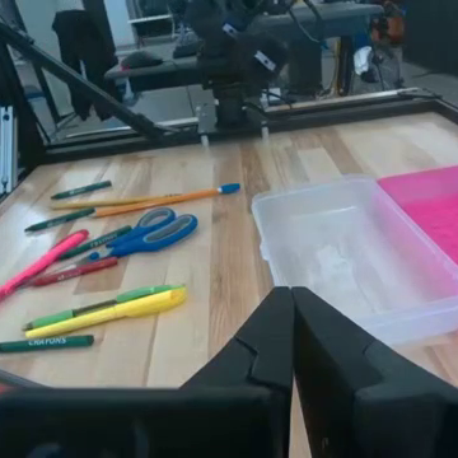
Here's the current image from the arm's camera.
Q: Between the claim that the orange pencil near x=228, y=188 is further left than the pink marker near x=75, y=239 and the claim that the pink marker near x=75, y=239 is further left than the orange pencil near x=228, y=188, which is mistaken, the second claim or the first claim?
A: The first claim.
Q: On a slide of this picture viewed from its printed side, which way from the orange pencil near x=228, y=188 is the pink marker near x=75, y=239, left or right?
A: Left.
